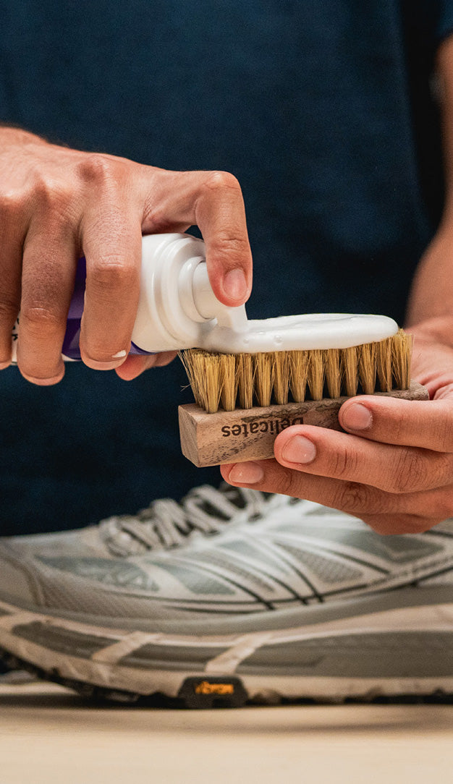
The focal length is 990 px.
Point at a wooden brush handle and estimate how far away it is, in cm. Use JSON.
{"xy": [258, 427], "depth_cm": 45.5}
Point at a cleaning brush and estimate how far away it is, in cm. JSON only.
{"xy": [283, 393], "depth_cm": 46.4}
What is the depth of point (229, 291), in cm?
43.0
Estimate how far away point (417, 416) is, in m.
0.452
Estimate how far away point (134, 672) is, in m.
0.524
